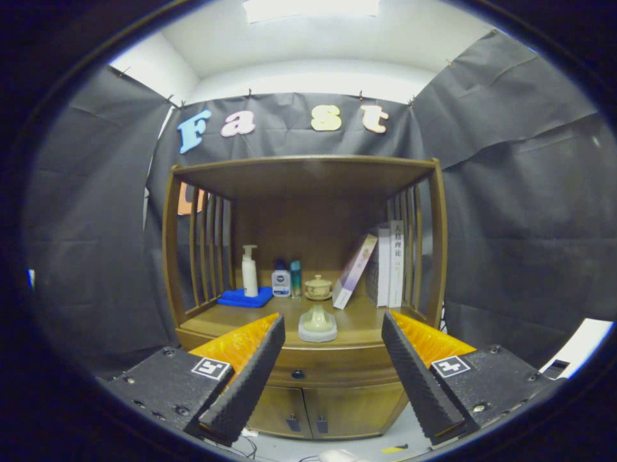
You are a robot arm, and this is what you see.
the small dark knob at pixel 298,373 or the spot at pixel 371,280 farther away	The spot at pixel 371,280
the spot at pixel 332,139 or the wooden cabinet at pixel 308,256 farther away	The spot at pixel 332,139
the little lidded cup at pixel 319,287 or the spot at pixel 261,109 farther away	The spot at pixel 261,109
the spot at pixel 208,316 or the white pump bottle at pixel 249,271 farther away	The white pump bottle at pixel 249,271
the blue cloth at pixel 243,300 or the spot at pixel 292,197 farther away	The spot at pixel 292,197
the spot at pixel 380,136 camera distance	107.6 cm
